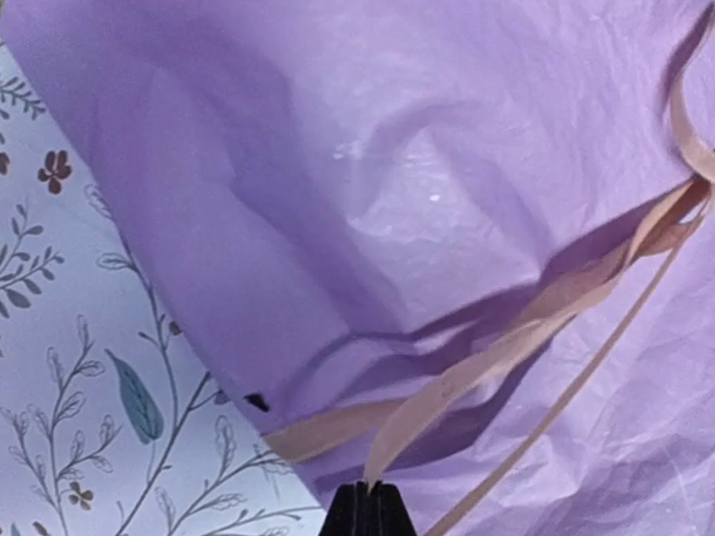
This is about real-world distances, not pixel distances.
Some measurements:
Input: How far is the spot at (689,202) to the spot at (131,366)?
Output: 20 centimetres
Input: What depth does the camera see the spot at (321,417) at?
Output: 13 centimetres
Input: From the camera, how far is the spot at (579,268)?
Output: 14 centimetres
Input: How far apart, point to point, are the spot at (235,249) and the spot at (147,535)?
Output: 11 centimetres
Input: how far the spot at (579,268) from the spot at (321,417)
Output: 9 centimetres
Input: Tell me the distance from the viewpoint to the spot at (131,366).
Output: 15 centimetres
